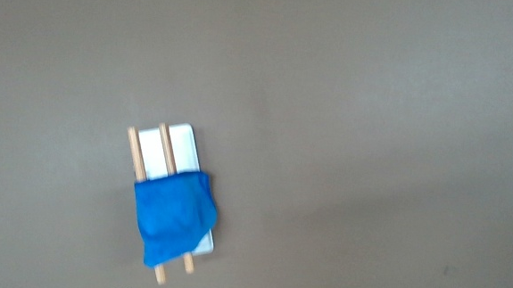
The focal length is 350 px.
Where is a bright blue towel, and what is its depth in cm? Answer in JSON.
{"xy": [177, 213], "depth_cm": 54.7}
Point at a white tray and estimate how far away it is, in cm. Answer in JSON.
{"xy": [180, 133], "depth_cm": 64.3}
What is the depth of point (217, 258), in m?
0.674
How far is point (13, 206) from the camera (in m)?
0.649
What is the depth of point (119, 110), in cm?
64.0
